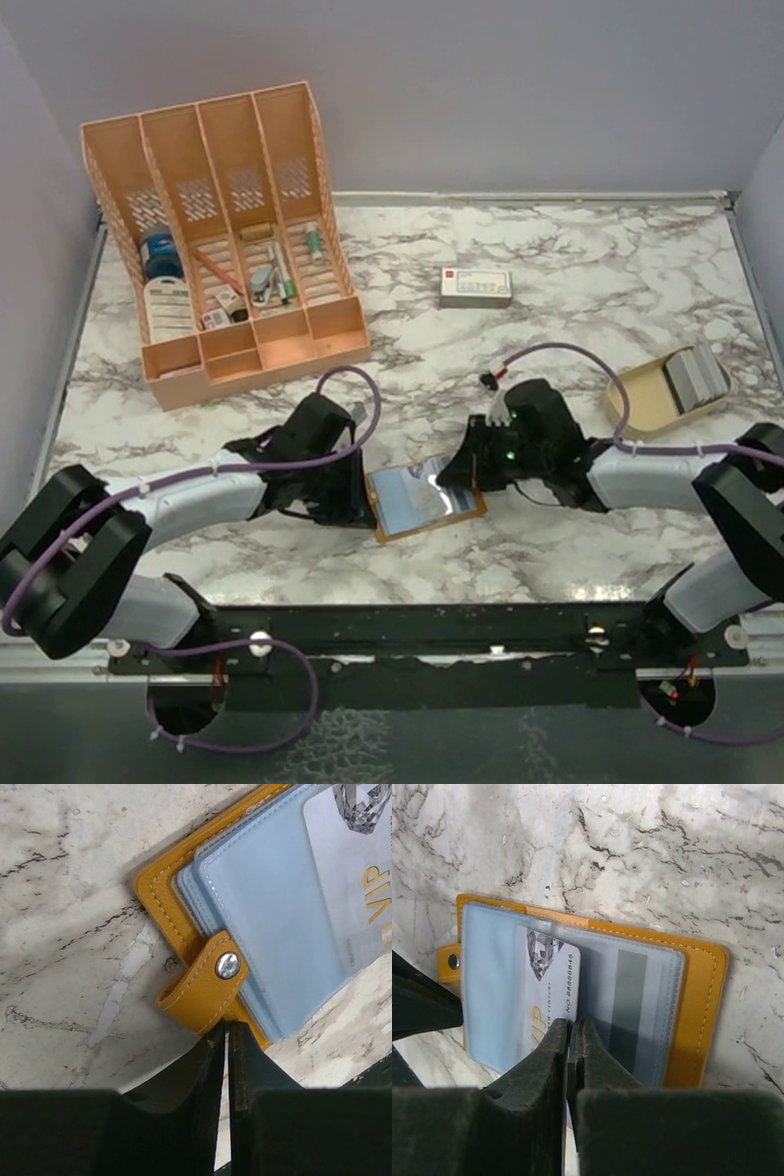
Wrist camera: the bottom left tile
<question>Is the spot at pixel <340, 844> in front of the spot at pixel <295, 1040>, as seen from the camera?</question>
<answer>yes</answer>
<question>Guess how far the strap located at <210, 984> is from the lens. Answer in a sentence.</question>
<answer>The image puts the strap located at <210, 984> at a depth of 0.117 meters.</answer>
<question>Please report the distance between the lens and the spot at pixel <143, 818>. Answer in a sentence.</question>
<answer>From the lens, the spot at pixel <143, 818> is about 0.098 meters away.</answer>
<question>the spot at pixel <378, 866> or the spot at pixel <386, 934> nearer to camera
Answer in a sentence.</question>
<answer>Of the spot at pixel <378, 866> and the spot at pixel <386, 934>, the shallower in depth is the spot at pixel <378, 866>.</answer>
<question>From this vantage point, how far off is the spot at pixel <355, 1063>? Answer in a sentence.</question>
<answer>In this image, the depth of the spot at pixel <355, 1063> is roughly 0.224 meters.</answer>
